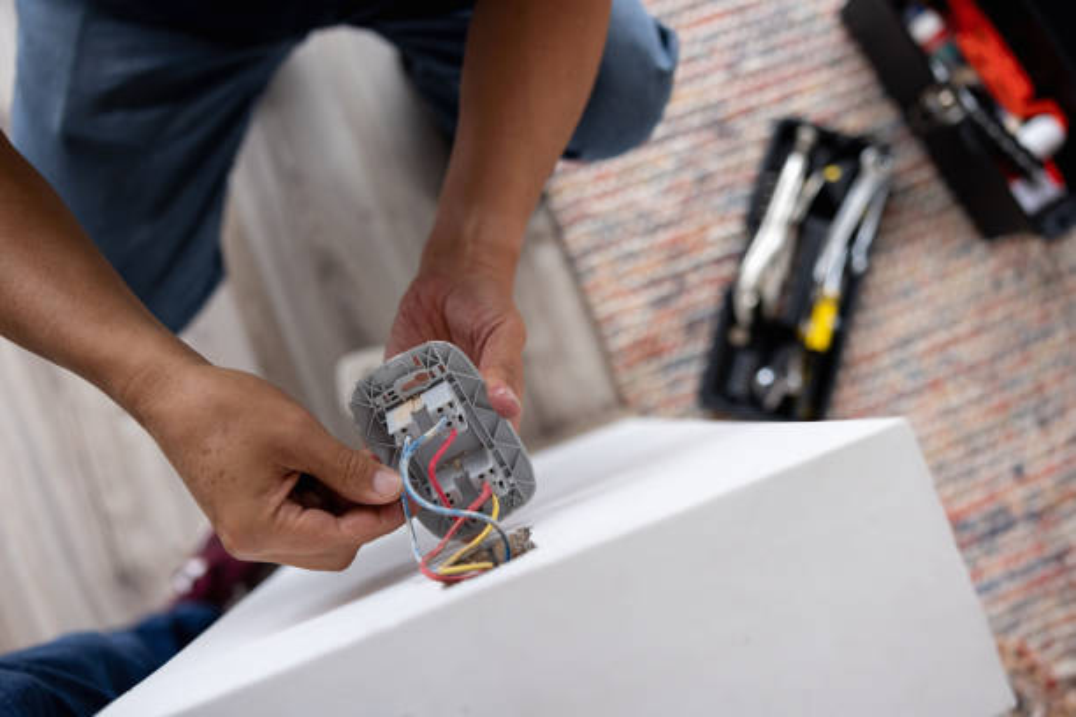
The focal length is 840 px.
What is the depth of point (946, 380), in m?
0.94
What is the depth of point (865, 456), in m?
0.41
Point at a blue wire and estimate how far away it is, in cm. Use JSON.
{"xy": [435, 506], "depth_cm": 43.8}
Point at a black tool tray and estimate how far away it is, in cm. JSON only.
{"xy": [785, 331], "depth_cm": 93.5}
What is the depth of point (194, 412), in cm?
46.6
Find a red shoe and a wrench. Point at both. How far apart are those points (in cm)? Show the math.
Red shoe: pixel (217, 577), depth ≈ 88.7 cm
Wrench: pixel (772, 241), depth ≈ 91.6 cm
Difference in the image plane ≈ 69.2 cm
Depth difference = 91.6 - 88.7 = 2.9 cm
Distance = √(difference in the image plane² + depth difference²) = √(69.2² + 2.9²) = 69.3 cm
